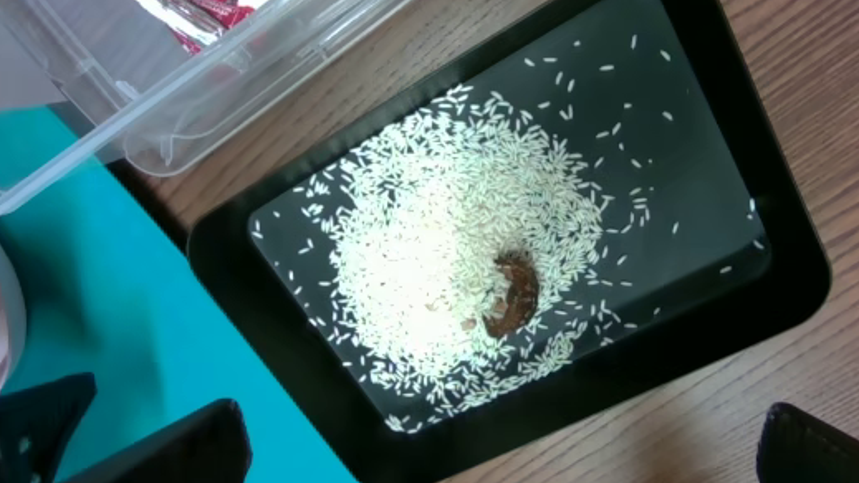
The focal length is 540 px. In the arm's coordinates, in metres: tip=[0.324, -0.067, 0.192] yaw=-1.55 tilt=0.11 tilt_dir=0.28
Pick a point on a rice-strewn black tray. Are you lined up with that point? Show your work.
Rice-strewn black tray: pixel (727, 272)
Where the gripper would land: (512, 181)
Gap right in the picture ≈ 0.117 m
Gap up in the picture ≈ -0.048 m
Picture right, in the arm's axes = (cos(yaw), sin(yaw)) = (cos(-1.55), sin(-1.55)) = (0.021, -1.000)
Picture up, in the arm's axes = (-sin(yaw), cos(yaw)) = (1.000, 0.021)
Move = gap right × picture right + gap up × picture up = 0.117 × (0.021, -1.000) + (-0.048) × (1.000, 0.021) = (-0.046, -0.118) m
New position = tip + move = (0.324, -0.067) + (-0.046, -0.118) = (0.278, -0.185) m
Length of the move = √((-0.046)² + (-0.118)²) = 0.127 m
Lined up (within 0.02 m)? 0.127 ≥ 0.02, so no
